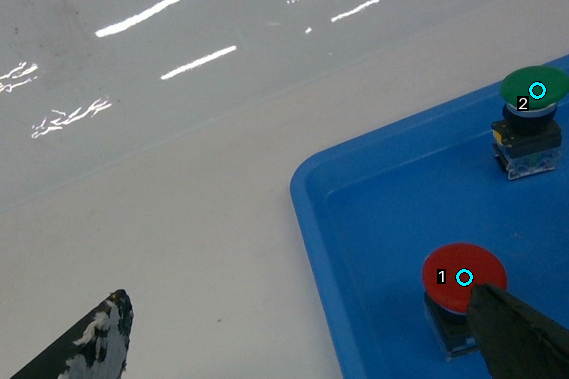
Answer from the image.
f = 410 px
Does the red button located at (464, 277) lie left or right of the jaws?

right

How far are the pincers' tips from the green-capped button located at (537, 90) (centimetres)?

about 24.1 centimeters

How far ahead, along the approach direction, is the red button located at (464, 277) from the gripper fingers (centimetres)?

about 7.6 centimeters

